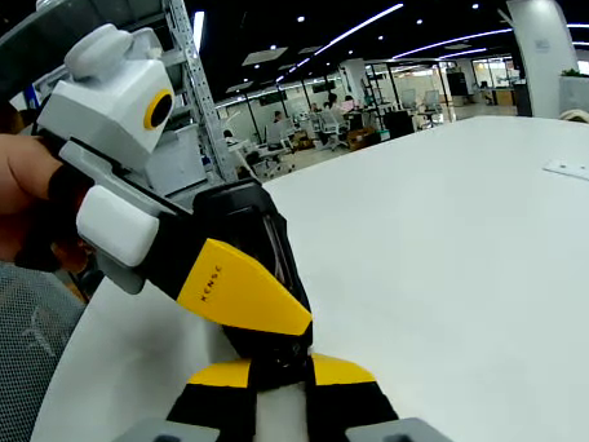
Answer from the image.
Q1. For the log: distance between the spot at 421,151 and the spot at 385,153? I need it in cm. Return JSON.
A1. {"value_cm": 8.3}

Q2. Depth estimate for the spot at 150,32, please. I need it in cm. Return JSON.
A2. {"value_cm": 87.0}

Q3. The spot at 266,427 or the spot at 385,153, which one's closer? Return JSON.
A3. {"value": "spot at 266,427"}

Q4. i need the depth for the spot at 421,151
I need it in cm. Return JSON.
A4. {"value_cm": 46.8}

Q5. what is distance of the spot at 155,215 to the camera
I need it in cm. Return JSON.
A5. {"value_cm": 9.0}

